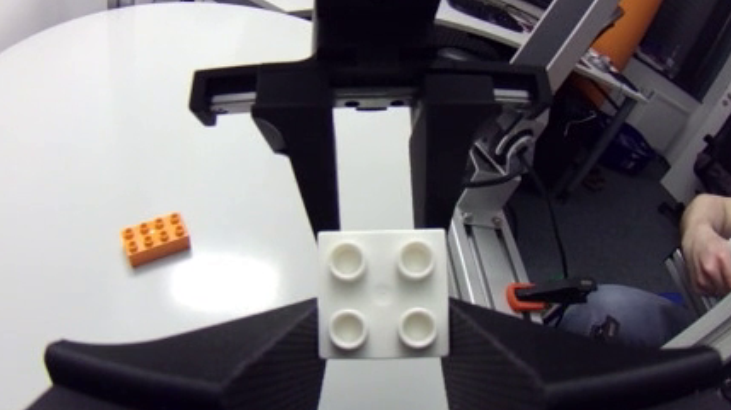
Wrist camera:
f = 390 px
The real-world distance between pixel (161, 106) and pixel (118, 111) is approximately 6.3 centimetres.
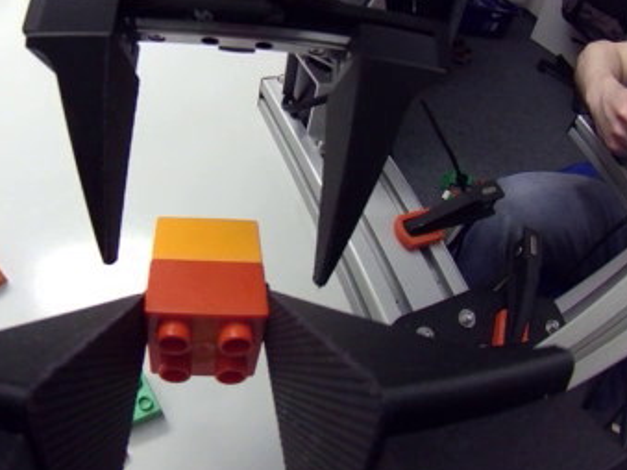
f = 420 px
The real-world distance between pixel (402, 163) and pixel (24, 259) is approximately 134.0 centimetres.
